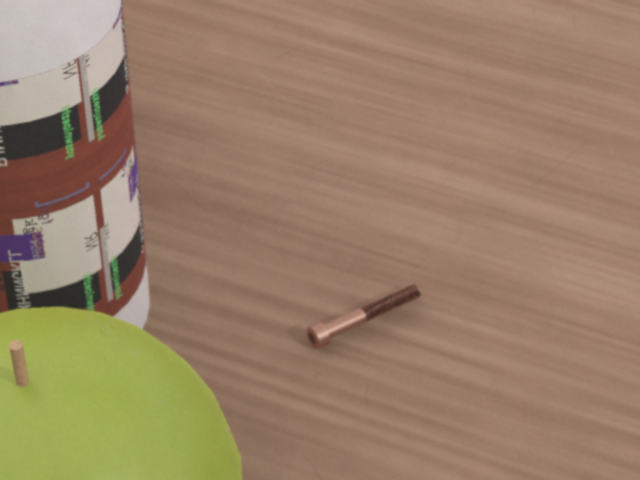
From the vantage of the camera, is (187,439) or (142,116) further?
(142,116)

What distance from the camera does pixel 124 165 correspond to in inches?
14.68

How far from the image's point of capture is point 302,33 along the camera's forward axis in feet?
1.655

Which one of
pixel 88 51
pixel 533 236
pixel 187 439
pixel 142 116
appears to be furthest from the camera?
pixel 142 116

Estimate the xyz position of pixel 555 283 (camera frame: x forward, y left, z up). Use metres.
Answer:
(0.425, -0.062, -0.011)

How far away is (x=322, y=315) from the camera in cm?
41.6

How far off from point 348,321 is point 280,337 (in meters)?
0.018

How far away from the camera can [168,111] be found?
0.476 m

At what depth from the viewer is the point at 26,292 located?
14.78 inches

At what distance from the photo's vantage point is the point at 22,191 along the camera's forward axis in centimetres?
35.4

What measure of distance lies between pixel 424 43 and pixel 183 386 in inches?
8.46

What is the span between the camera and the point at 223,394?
1.301 feet

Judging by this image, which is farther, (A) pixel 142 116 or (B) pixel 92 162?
(A) pixel 142 116

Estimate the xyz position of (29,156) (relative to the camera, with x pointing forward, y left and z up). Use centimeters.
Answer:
(34.8, 6.3, 1.8)

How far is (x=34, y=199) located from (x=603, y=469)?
0.147 m

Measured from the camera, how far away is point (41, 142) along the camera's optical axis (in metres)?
0.347

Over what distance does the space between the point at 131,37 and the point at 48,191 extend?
6.10 inches

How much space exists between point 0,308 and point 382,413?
9.5 centimetres

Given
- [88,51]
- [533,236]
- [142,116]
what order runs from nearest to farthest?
1. [88,51]
2. [533,236]
3. [142,116]

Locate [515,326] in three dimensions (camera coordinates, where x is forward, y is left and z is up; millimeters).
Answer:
(414, -50, -22)

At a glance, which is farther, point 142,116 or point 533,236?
point 142,116

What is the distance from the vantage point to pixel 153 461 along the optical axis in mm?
298

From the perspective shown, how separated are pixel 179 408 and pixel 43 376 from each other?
0.088 ft
